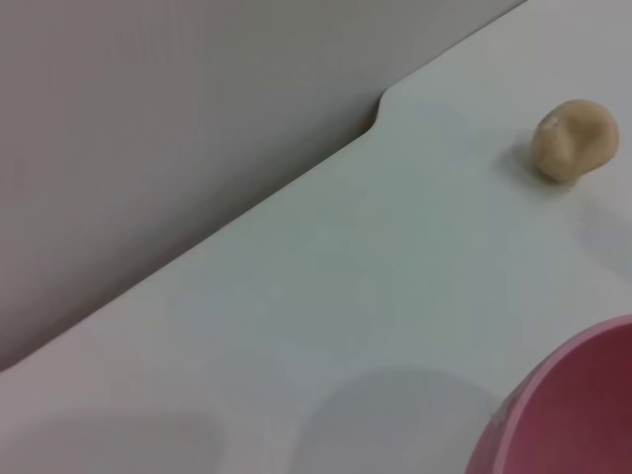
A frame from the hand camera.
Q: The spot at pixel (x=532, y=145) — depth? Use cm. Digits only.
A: 45.6
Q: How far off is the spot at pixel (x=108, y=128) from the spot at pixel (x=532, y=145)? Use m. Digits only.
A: 0.309
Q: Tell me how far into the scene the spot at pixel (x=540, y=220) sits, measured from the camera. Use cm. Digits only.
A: 43.6
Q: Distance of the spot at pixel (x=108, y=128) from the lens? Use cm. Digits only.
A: 30.8
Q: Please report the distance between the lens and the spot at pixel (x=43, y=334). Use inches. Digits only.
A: 14.5
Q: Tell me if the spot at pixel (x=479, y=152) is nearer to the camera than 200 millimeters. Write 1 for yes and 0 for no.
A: 0
